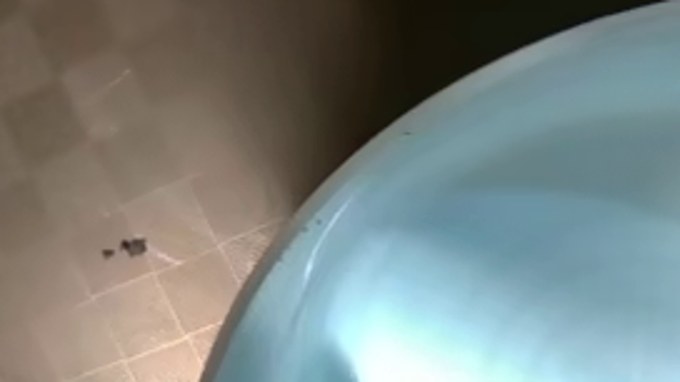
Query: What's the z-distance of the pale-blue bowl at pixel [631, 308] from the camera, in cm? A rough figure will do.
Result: Looks like 12 cm.
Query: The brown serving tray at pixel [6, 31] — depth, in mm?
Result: About 129 mm.
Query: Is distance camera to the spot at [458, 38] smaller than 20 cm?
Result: Yes
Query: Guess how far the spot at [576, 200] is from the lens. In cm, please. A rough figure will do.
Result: It's about 11 cm away.
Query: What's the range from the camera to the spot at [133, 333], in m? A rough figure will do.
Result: The depth is 0.14 m.
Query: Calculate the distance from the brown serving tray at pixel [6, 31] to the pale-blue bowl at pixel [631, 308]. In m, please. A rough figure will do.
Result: Roughly 0.11 m.
